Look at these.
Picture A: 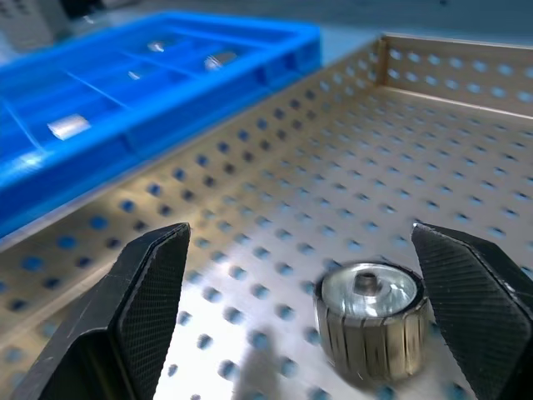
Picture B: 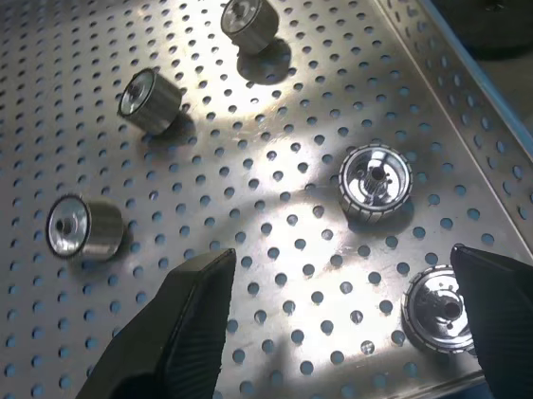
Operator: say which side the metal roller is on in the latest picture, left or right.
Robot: left
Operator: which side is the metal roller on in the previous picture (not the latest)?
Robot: right
